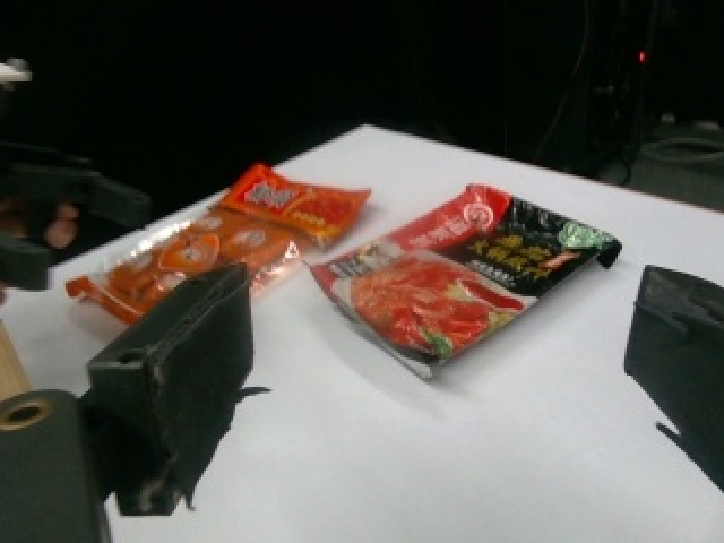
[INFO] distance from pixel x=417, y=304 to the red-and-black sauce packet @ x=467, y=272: 2 in
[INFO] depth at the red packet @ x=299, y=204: 21 in
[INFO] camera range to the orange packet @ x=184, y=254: 18 in
